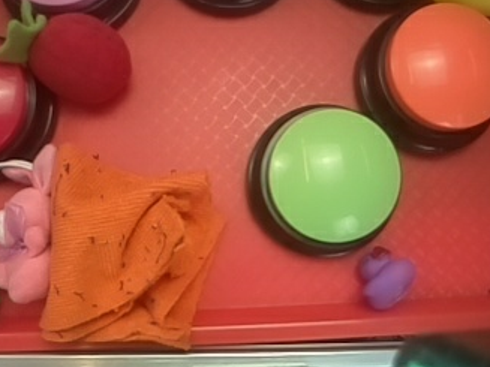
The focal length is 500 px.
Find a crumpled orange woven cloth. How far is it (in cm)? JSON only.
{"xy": [126, 246], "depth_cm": 25.6}
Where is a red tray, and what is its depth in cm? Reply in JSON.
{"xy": [231, 81], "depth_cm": 29.5}
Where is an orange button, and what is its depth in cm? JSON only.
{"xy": [448, 66], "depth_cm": 27.0}
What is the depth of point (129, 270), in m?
0.255
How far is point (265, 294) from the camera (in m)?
0.293
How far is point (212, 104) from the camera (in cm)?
29.4
